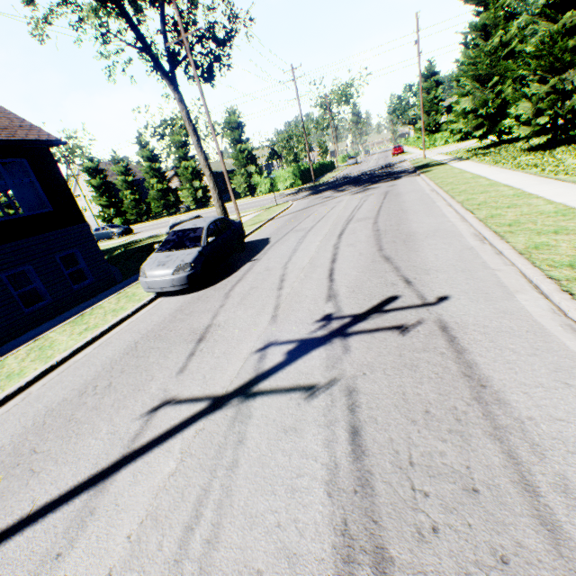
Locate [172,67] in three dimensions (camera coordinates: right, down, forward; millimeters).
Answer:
(-7096, -13558, 17672)

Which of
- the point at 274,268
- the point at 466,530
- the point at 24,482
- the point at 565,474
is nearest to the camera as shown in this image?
the point at 466,530

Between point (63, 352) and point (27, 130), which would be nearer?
point (63, 352)

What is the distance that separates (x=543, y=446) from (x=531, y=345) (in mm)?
1481

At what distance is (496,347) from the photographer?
3551 mm

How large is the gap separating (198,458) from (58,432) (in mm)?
2477

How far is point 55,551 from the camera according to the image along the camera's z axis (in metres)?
2.57

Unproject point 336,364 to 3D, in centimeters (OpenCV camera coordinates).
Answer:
(66, 105, 396)

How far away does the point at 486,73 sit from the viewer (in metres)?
21.9

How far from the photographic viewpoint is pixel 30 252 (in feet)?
37.0

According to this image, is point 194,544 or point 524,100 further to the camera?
point 524,100

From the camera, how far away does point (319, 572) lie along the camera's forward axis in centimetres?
199

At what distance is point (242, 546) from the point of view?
2.24 metres

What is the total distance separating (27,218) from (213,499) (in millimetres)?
13708

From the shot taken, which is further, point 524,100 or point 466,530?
point 524,100

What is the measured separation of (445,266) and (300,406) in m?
4.41

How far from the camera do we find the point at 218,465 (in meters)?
2.95

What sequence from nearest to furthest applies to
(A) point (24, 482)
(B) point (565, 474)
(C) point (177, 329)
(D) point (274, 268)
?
1. (B) point (565, 474)
2. (A) point (24, 482)
3. (C) point (177, 329)
4. (D) point (274, 268)

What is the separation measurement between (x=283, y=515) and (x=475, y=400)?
2.14 m

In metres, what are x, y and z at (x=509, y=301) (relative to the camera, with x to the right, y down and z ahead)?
(3.35, 0.21, 4.35)

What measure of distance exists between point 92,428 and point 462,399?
15.3 ft

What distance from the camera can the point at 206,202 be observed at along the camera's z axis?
40719mm

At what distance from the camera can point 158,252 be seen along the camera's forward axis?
8992 mm
